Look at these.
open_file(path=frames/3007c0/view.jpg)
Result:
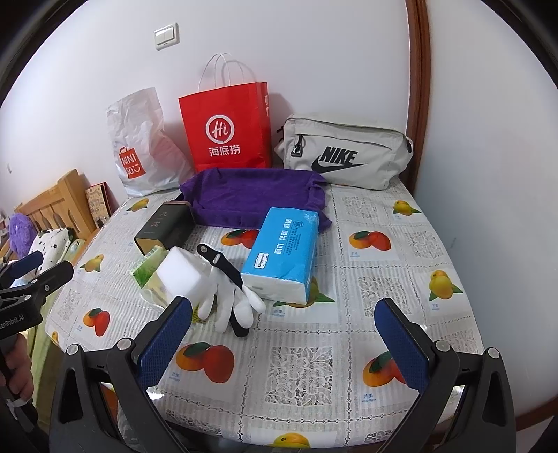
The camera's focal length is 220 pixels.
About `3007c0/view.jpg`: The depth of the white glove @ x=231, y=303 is 11.2 inches.
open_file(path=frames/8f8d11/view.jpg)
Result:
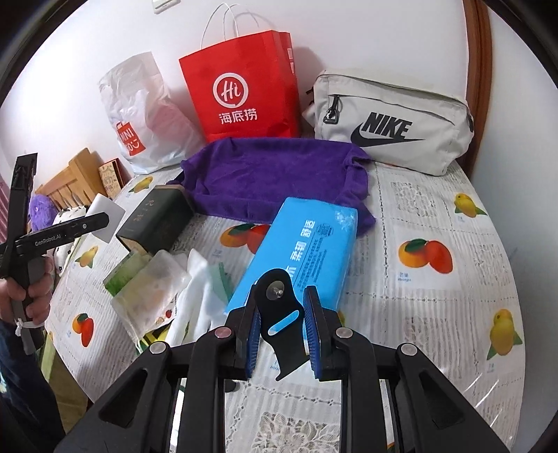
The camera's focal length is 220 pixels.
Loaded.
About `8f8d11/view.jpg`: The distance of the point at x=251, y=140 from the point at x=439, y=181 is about 16.1 inches.
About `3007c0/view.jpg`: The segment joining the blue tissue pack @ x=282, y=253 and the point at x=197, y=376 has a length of 8.1 inches.
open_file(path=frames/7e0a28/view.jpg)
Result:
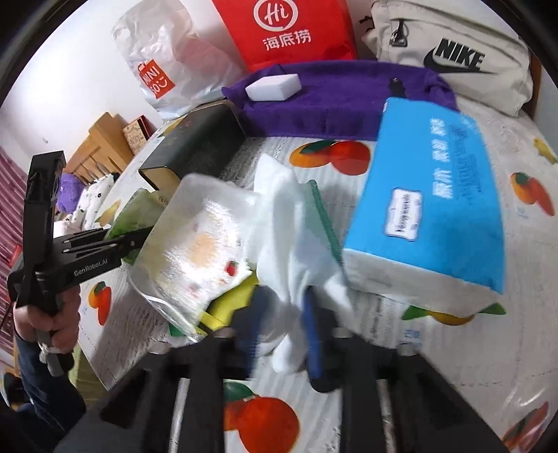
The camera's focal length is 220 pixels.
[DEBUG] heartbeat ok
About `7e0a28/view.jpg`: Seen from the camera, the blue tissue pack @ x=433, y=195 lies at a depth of 3.4 inches.
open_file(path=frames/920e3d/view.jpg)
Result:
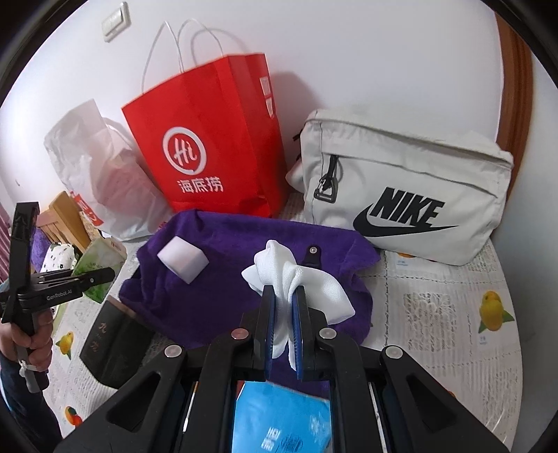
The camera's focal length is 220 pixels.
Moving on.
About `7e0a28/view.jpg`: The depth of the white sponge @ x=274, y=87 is 10.6 inches.
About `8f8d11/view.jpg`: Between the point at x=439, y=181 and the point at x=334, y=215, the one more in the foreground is the point at x=334, y=215.
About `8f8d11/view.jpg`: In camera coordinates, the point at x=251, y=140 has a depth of 17.5 inches.
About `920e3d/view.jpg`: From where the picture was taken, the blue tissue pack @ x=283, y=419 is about 4.9 inches away.
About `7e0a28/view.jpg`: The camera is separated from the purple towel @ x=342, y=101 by 9.7 inches.
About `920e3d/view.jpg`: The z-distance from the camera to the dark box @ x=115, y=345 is 7.2 inches.
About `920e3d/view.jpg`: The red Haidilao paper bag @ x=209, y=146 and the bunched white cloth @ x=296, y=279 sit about 9.5 inches from each other.
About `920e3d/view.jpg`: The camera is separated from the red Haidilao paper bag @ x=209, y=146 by 10.6 inches.
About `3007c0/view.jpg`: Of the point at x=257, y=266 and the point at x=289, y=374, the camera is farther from the point at x=257, y=266.
